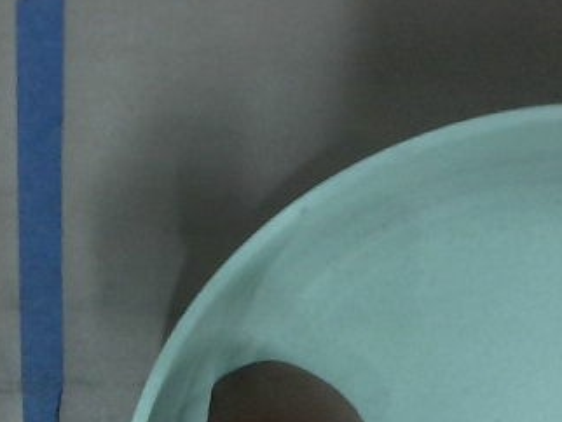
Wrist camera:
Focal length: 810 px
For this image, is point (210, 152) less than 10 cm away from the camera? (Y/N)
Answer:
N
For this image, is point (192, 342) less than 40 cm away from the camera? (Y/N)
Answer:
Y
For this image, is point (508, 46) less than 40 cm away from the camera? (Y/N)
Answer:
Y
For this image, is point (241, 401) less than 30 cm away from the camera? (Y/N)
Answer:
Y
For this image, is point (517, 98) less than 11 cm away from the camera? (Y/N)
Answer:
N
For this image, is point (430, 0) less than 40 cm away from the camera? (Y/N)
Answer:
Y
